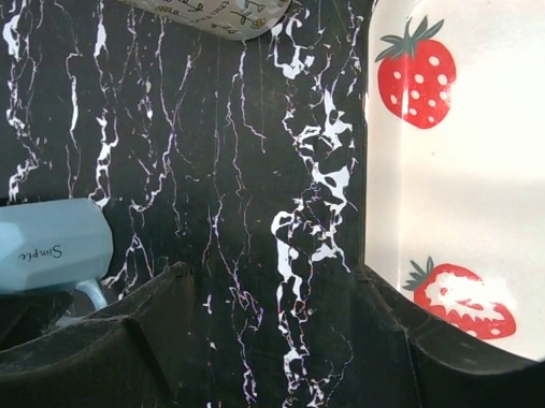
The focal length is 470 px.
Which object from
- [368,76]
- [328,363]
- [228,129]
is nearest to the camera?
[368,76]

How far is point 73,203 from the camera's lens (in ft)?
1.374

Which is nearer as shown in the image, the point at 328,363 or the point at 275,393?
the point at 328,363

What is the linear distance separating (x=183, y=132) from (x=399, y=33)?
0.596 feet

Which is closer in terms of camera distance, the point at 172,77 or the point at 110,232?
the point at 172,77

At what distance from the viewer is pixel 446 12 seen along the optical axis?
0.868 feet

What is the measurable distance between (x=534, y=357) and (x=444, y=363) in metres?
0.237

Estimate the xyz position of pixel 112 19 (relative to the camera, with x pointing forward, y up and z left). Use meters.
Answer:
(0.402, 0.155, 0.134)

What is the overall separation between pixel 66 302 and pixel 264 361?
169 millimetres

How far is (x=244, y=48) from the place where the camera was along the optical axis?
0.340 meters

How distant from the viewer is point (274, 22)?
1.054 ft

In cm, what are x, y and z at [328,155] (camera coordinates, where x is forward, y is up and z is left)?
(31.4, 3.3, -3.8)

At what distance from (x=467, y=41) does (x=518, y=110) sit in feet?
0.160

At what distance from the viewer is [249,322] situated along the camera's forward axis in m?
0.360

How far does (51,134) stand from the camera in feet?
1.498

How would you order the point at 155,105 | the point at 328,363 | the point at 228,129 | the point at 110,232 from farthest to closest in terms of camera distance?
1. the point at 110,232
2. the point at 155,105
3. the point at 228,129
4. the point at 328,363

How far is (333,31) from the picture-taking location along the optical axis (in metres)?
0.304

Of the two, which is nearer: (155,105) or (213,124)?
(213,124)

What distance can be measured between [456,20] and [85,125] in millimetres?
323

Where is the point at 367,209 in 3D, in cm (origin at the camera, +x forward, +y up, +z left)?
(29.1, -0.4, -6.0)

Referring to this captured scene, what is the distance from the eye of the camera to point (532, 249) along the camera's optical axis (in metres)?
0.253

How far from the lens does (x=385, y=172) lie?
0.946ft

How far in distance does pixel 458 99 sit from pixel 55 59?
36.2 cm
